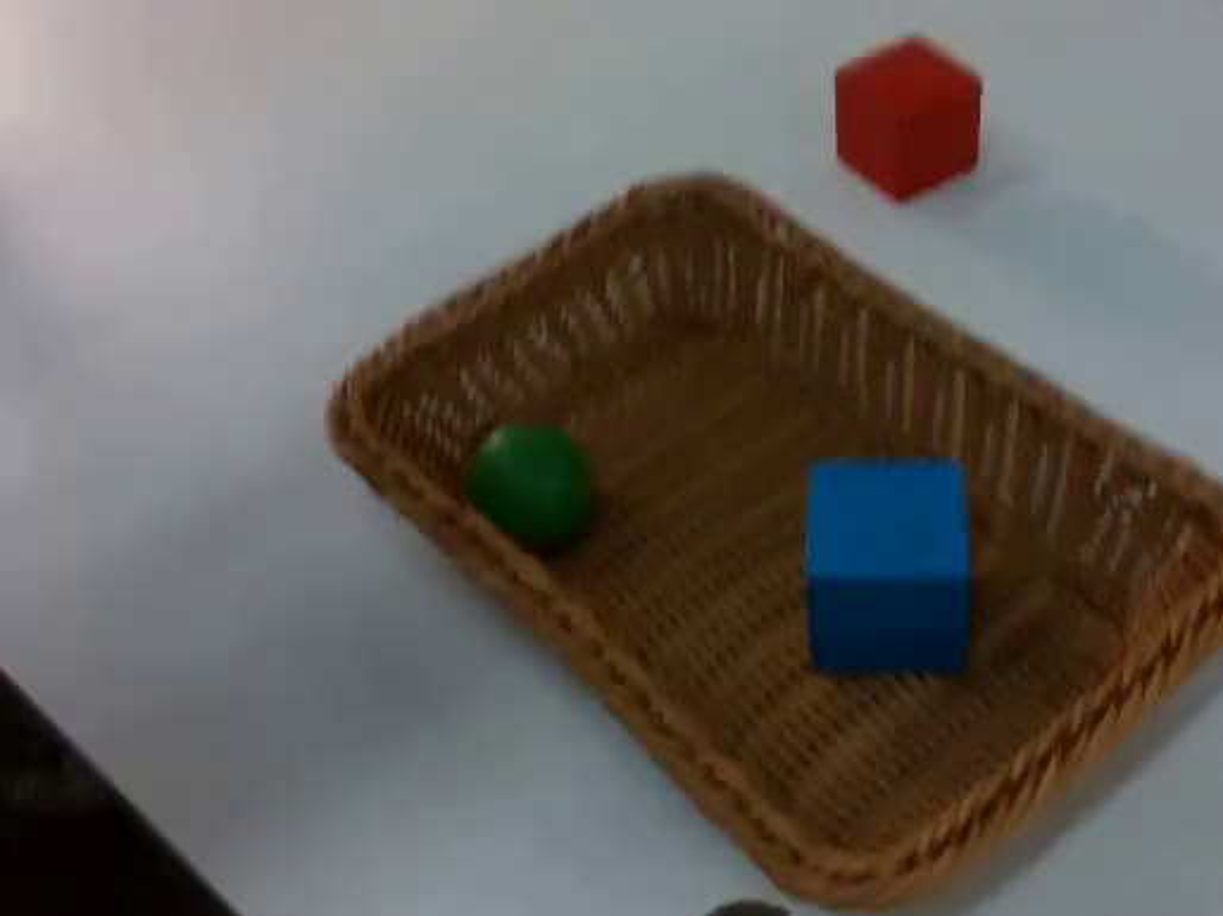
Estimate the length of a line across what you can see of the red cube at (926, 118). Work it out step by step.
Real size ≈ 6.5 cm
Edges: (836, 118), (979, 118)
Size in the image = 979 - 836 = 143 px
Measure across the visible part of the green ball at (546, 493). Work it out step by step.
Real size ≈ 4.5 cm
Edges: (486, 442), (586, 526)
Size in the image = √((586 - 486)² + (526 - 442)²) = 131 px
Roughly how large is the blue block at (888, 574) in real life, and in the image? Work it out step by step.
Real size ≈ 6.6 cm
Edges: (888, 462), (888, 669)
Size in the image = 669 - 462 = 207 px
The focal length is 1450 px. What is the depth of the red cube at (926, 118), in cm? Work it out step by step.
Depth = focal length · real size / size in the image = 1450 · 6.5 / 143 = 65.9 cm
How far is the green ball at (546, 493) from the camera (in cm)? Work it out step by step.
Depth = focal length · real size / size in the image = 1450 · 4.5 / 131 = 49.8 cm
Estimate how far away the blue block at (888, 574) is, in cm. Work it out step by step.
Depth = focal length · real size / size in the image = 1450 · 6.6 / 207 = 46.2 cm
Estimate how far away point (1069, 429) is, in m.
0.47
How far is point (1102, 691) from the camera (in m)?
0.40
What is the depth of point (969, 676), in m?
0.47
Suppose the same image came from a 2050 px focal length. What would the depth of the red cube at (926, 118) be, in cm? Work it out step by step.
Depth = focal length · real size / size in the image = 2050 · 6.5 / 143 = 93.2 cm
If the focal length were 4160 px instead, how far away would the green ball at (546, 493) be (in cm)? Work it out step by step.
Depth = focal length · real size / size in the image = 4160 · 4.5 / 131 = 142.9 cm
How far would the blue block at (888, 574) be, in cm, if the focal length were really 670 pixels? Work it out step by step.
Depth = focal length · real size / size in the image = 670 · 6.6 / 207 = 21.4 cm
